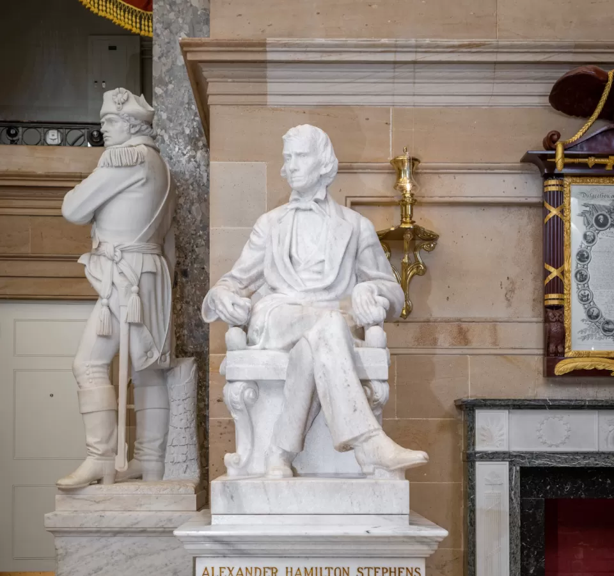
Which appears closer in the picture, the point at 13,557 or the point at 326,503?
the point at 326,503

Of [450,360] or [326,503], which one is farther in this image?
[450,360]

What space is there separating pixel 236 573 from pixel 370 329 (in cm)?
113

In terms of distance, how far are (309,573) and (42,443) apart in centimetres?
539

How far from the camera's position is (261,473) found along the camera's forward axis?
14.0 ft

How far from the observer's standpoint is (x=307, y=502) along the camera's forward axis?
3.94m

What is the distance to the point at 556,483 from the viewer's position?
550 cm

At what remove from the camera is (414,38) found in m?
5.88

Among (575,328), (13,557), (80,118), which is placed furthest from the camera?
(80,118)

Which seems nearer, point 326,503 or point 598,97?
point 326,503

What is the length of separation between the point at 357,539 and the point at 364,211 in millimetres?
2467

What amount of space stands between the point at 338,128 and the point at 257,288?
1491 mm

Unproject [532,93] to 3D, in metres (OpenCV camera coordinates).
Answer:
(1.29, -1.11, 5.89)

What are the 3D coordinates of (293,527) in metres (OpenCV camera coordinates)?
(-0.05, 0.90, 3.87)

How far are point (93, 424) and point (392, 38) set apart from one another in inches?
108

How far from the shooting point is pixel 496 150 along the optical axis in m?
5.88

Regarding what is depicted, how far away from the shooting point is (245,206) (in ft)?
19.1

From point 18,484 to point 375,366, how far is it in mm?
5388

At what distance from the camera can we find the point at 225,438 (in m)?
5.73

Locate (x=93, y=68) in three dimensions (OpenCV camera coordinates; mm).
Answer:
(-2125, -2182, 10219)

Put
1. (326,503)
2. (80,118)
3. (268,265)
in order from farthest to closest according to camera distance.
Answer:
(80,118) > (268,265) > (326,503)

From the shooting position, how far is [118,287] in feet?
18.6

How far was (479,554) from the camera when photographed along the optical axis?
5.39m
